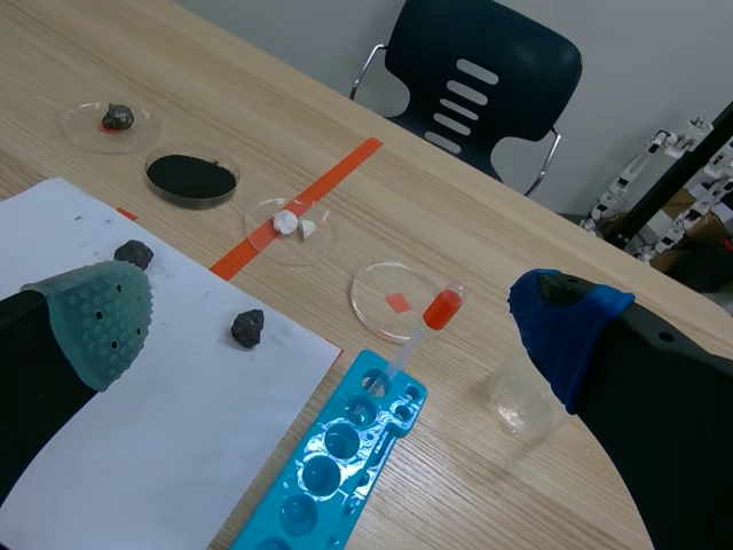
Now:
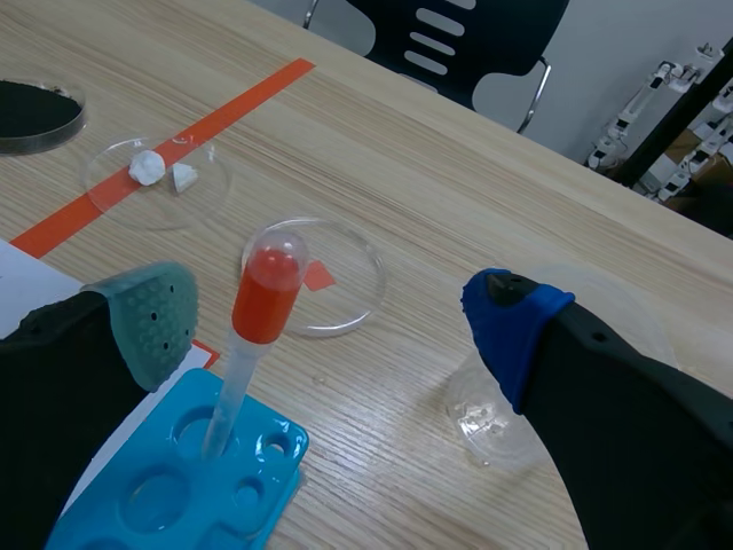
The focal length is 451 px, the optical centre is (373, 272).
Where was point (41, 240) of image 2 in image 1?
[226, 268]
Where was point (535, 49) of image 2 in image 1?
[548, 121]
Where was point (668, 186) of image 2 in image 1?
[664, 239]
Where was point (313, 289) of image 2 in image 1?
[397, 311]
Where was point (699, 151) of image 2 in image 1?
[692, 210]
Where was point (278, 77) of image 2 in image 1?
[359, 153]
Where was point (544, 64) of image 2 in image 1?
[555, 133]
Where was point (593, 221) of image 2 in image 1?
[590, 273]
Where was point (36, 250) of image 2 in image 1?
[224, 275]
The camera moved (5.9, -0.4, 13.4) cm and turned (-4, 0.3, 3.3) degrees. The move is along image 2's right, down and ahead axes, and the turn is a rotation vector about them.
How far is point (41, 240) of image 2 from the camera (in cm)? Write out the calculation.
Match in image 1: (226, 268)
Lens distortion: small
Without the rotation = (226, 268) rotated by (4, -0.3, -3.3) degrees = (222, 245)
Shift in x = 222 - 41 = 181 px
Pixels from centre = 222 - 373 = -151 px
Depth = (focal length * move right - pixels from centre * move ahead) / shift = (451 * 5.9 - (-151) * 13.4) / 181 = (2660.9 - (-2023.4)) / 181 = 4684.3 / 181 = 25.9 cm
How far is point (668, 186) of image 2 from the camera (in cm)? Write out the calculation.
Match in image 1: (664, 239)
Lens distortion: small
Without the rotation = (664, 239) rotated by (4, -0.3, -3.3) degrees = (660, 191)
Shift in x = 660 - 668 = -8 px, too small to triangulate
Depth ~ 157.9 cm
